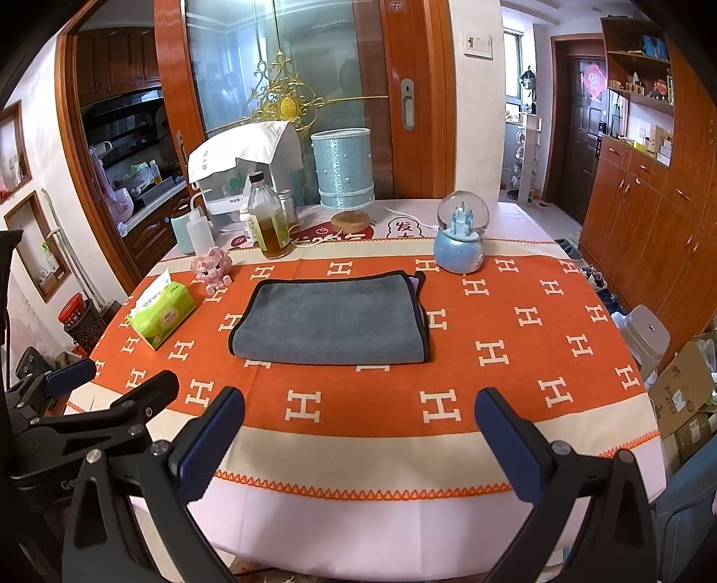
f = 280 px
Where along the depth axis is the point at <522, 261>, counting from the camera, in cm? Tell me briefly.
The point at <522, 261> is at a depth of 52.0 centimetres.

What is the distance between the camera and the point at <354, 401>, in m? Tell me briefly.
The point at <354, 401> is at a depth of 0.337 metres.

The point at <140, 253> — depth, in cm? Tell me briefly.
The camera is separated from the point at <140, 253> by 122.9 centimetres.

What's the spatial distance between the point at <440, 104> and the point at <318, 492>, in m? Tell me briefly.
The point at <318, 492> lies at a distance from the point at <440, 104> of about 0.896 metres.

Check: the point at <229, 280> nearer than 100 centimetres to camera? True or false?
true

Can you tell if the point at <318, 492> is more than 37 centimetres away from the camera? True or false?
false

